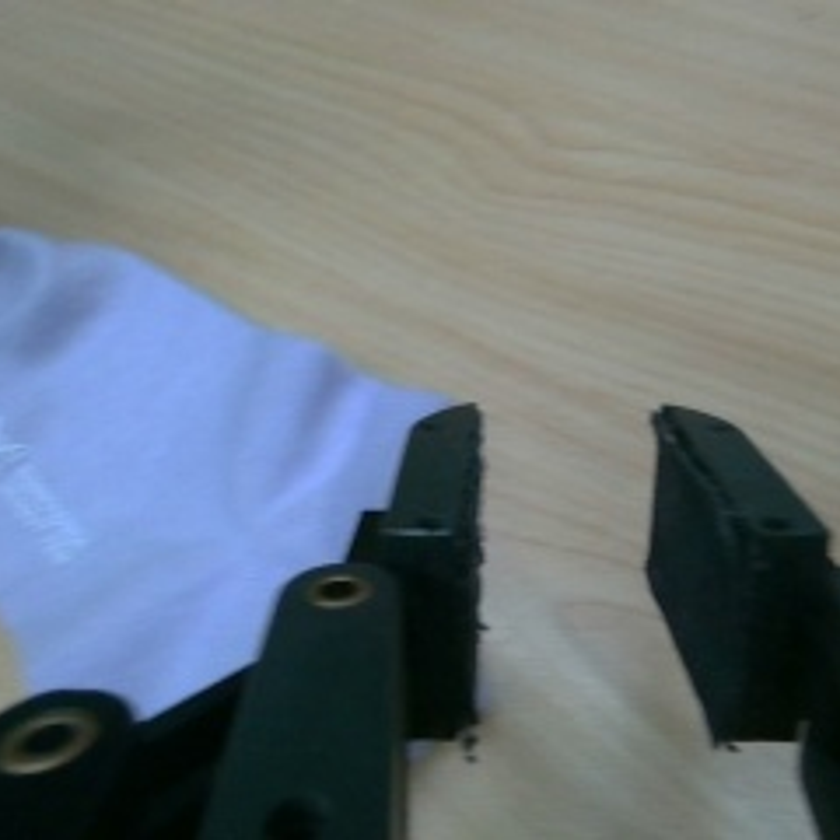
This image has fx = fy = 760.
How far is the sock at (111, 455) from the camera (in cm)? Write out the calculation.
Actual size: about 9.3 cm
Endpoints: (21, 652), (189, 287)
Size in pixels = sqrt((189 - 21)^2 + (652 - 287)^2) = 402 px
Distance from the camera = focal length * actual size / size in pixels = 760 * 9.3 / 402 = 17.6 cm
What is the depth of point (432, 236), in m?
0.205
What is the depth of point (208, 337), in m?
0.186
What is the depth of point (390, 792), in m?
0.048
